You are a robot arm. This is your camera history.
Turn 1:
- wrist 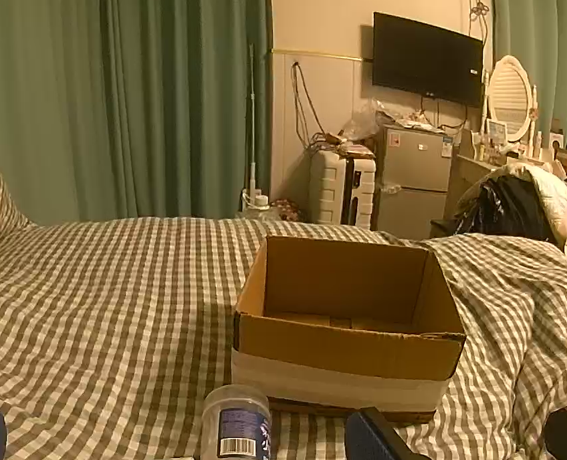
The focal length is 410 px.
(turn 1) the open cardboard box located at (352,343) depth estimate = 1.1 ft
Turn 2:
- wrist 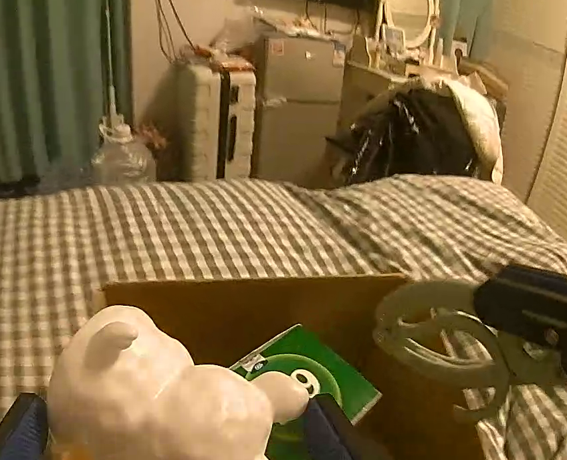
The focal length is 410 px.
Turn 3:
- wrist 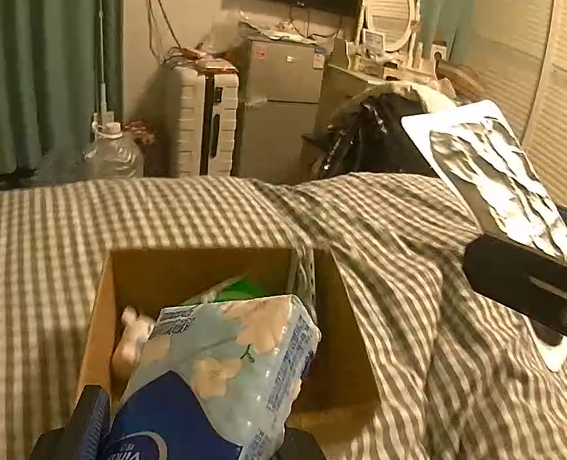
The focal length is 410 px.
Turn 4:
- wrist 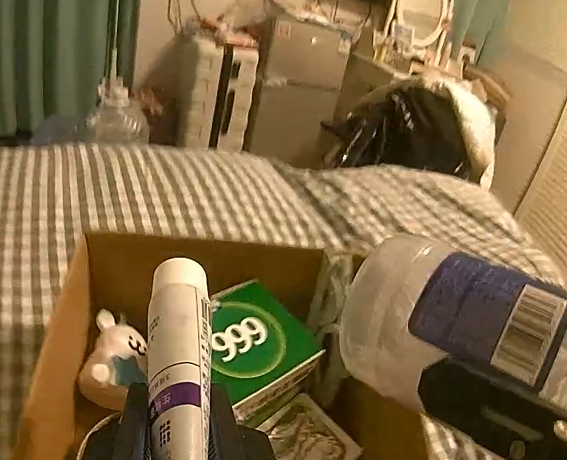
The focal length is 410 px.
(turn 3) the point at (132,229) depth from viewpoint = 1.8 ft
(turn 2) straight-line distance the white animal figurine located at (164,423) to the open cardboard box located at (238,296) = 0.6 ft
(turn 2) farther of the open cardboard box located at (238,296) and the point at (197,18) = the point at (197,18)
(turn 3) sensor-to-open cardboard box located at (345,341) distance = 1.1 ft
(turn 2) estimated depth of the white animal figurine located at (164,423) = 0.3 ft
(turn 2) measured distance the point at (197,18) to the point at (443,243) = 5.8 ft
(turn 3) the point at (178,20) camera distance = 6.2 ft
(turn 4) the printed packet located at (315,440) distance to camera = 0.8 ft
